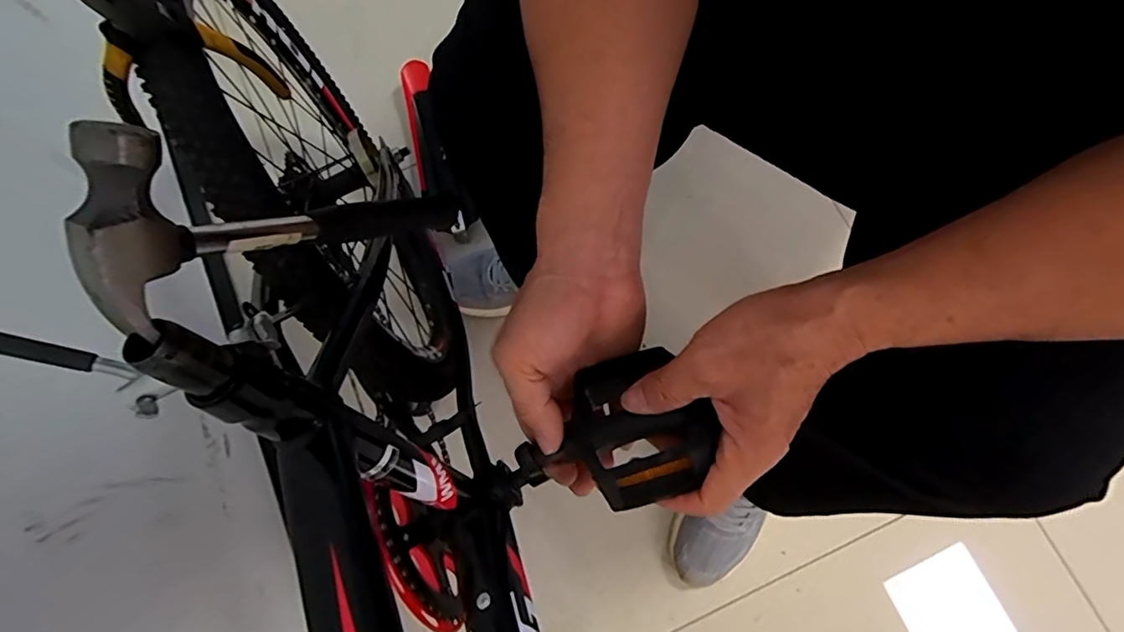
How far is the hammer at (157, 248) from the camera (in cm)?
28.5
